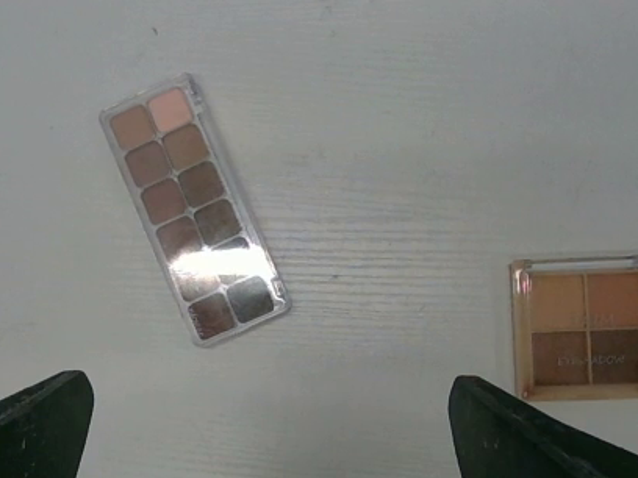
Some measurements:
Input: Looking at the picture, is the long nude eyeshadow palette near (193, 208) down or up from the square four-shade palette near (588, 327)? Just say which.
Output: up
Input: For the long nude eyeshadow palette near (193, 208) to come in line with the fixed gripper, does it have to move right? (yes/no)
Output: yes
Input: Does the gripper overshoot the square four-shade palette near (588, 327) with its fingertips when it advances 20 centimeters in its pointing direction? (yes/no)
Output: yes
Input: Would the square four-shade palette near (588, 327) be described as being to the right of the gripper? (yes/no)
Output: yes
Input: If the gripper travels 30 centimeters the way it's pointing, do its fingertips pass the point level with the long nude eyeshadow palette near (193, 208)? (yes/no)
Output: yes
